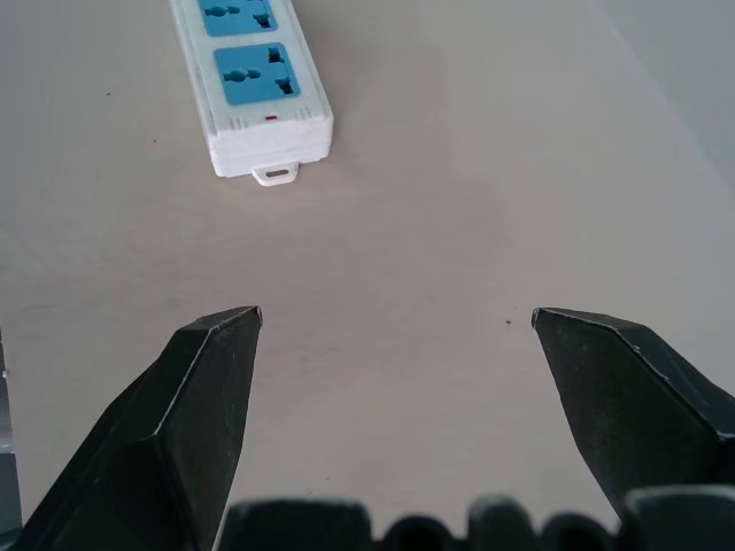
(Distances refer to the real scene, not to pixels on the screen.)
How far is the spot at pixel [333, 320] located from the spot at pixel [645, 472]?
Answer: around 15.8cm
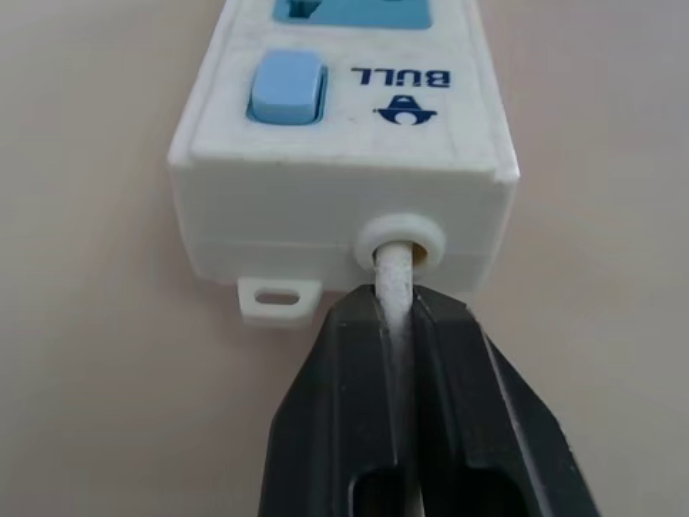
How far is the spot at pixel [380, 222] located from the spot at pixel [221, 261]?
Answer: around 3.3cm
